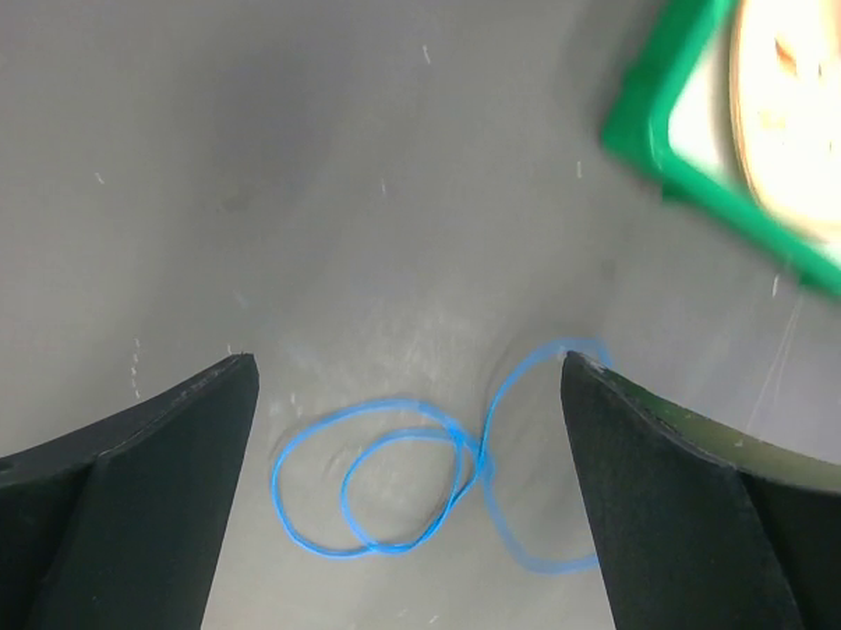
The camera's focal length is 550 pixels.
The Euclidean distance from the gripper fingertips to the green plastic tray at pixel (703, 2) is two hundred twenty-six millimetres.
